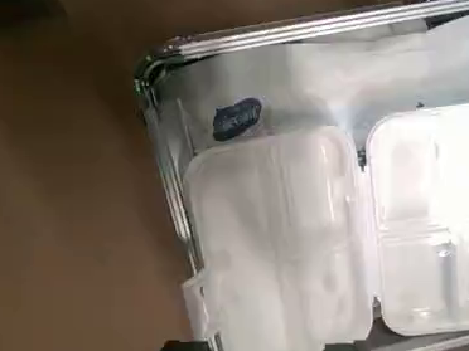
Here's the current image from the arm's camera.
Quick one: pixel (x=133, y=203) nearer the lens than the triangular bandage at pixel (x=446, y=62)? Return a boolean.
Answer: False
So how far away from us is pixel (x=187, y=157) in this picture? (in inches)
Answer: 7.9 inches
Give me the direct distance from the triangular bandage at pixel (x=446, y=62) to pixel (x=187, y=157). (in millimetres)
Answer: 121 millimetres
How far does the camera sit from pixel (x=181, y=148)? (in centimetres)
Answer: 19.7 centimetres
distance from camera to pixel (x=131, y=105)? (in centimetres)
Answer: 29.7 centimetres
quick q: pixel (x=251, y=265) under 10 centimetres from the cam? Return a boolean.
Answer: False
